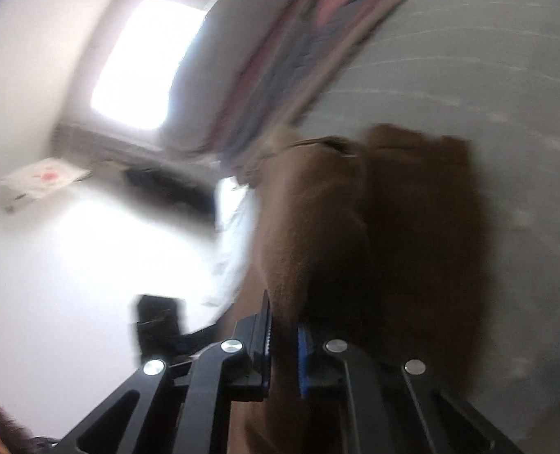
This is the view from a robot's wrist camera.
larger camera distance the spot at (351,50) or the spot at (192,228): spot at (192,228)
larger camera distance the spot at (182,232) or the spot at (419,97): spot at (182,232)
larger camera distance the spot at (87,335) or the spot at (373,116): spot at (87,335)
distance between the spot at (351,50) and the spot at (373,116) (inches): 11.7
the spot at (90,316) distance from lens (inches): 40.5
